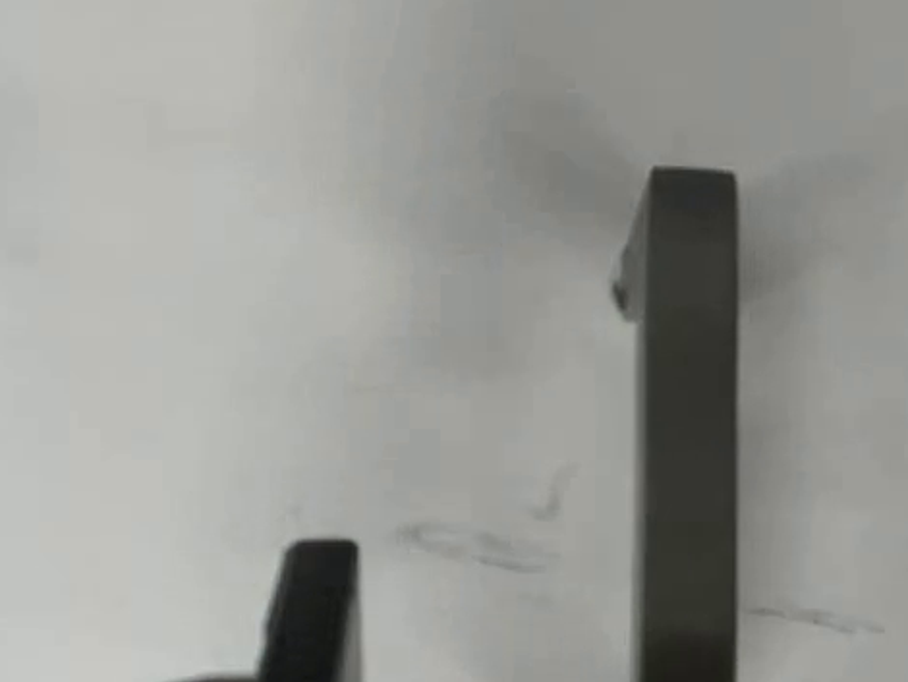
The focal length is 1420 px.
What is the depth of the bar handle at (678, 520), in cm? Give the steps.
Actual span ≈ 1.2 cm
Opposite edges: (638, 520), (737, 520)
Apparent span = 737 - 638 = 99 px
Distance = focal length × actual span / apparent span = 1420 × 1.2 / 99 = 17.2 cm
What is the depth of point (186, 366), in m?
0.211
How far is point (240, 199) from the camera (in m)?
0.216
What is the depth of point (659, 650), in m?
0.177
